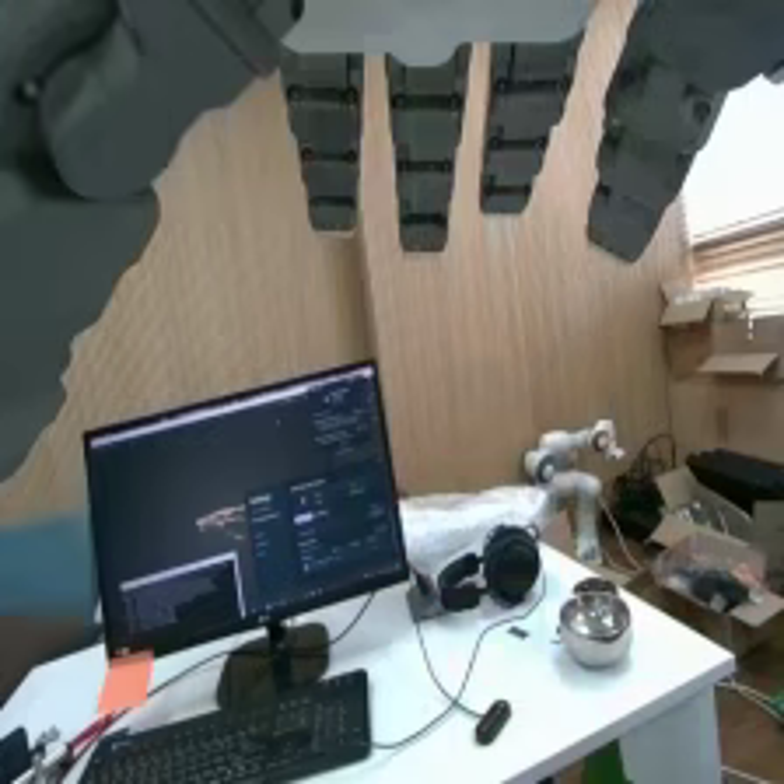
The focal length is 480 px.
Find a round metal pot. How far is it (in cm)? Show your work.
Location: (596, 624)
Endpoints: (561, 623), (631, 623)
Size in the image = 631 - 561 = 70 px
Real size: about 10.5 cm
Distance = focal length * real size / size in the image = 480 * 10.5 / 70 = 72.0 cm
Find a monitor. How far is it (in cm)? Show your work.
Location: (246, 509)
Endpoints: (95, 550), (391, 476)
Size in the image = sqrt((391 - 95)^2 + (550 - 476)^2) = 305 px
Real size: about 53.1 cm
Distance = focal length * real size / size in the image = 480 * 53.1 / 305 = 83.6 cm
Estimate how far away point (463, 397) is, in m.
2.661
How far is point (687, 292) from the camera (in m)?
3.286
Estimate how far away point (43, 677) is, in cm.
104.4
